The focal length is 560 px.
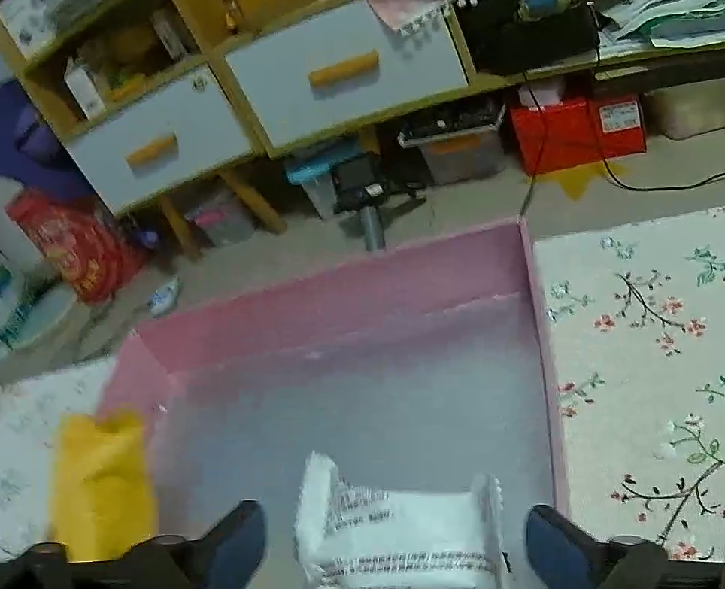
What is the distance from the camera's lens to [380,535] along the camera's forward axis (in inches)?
6.33

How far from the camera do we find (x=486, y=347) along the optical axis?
27.0 centimetres

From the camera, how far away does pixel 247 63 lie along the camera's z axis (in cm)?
88.2

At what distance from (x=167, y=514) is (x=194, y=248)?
1001mm

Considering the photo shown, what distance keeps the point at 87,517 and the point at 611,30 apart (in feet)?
3.03

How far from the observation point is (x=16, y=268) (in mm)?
1490

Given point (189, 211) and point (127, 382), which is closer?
point (127, 382)

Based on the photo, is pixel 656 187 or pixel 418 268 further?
pixel 656 187

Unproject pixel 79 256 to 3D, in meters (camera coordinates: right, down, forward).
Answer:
(-0.696, -0.113, 1.257)

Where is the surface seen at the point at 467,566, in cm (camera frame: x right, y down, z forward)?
(3.1, 8.0, 14.9)

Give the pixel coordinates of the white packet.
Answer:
[404,571]

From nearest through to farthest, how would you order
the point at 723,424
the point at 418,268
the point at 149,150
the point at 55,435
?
1. the point at 723,424
2. the point at 418,268
3. the point at 55,435
4. the point at 149,150

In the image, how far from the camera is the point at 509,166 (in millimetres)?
1009

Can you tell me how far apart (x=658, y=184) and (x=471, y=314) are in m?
0.70

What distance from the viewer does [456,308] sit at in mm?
297

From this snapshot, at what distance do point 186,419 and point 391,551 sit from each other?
20.4 cm

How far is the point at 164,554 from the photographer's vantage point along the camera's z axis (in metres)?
0.08

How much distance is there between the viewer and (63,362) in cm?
120.4
